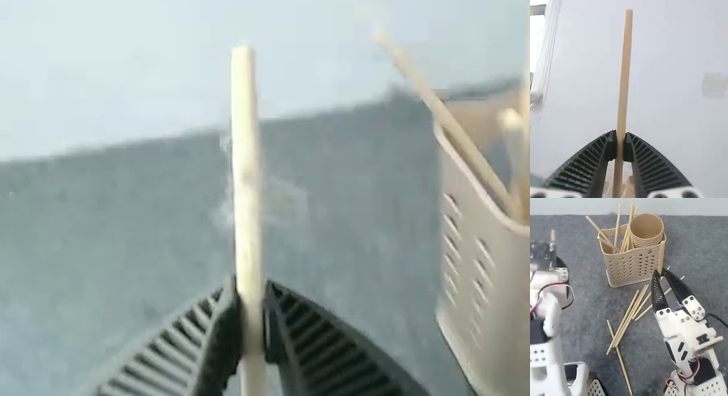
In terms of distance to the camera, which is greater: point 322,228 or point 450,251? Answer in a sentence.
Point 322,228 is farther.
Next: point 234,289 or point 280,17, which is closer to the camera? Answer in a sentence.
The nearer one is point 234,289.
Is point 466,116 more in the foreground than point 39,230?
yes
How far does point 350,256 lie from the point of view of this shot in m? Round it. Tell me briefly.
0.38 meters, roughly.
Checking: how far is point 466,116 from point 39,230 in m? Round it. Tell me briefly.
~0.37 meters
